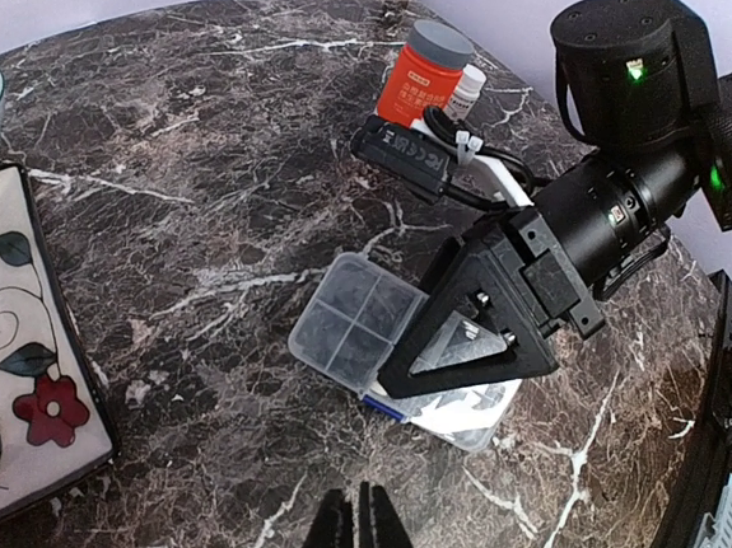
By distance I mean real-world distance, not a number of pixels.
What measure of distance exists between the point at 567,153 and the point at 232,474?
50.5cm

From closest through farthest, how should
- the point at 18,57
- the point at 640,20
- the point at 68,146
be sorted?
the point at 640,20 < the point at 68,146 < the point at 18,57

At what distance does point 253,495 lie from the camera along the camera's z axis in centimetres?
19.7

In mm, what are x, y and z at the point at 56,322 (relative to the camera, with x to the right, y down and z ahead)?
(-159, 25, 186)

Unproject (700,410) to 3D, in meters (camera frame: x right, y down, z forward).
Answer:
(0.349, 0.140, 0.347)

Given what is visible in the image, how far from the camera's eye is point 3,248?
19.6cm

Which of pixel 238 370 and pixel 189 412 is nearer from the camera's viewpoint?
pixel 189 412

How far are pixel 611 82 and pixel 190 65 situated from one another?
350mm

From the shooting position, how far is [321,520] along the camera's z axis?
76mm

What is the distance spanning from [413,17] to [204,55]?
1.133 ft

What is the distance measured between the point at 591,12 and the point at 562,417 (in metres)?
0.260

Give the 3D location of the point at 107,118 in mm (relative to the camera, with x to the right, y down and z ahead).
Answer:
(-201, -122, 286)

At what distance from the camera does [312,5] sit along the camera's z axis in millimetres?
486

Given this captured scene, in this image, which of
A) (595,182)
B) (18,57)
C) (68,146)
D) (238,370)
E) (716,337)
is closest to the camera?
(595,182)

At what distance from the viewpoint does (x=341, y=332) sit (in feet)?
0.766

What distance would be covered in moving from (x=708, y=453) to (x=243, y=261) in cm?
46.3

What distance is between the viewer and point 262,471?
20.5 cm

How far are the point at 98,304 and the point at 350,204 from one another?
0.620 feet

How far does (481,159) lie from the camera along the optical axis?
191mm

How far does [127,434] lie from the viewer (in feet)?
0.621

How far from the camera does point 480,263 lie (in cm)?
17.0

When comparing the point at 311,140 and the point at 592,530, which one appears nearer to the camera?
the point at 592,530

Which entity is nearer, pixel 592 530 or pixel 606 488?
pixel 592 530
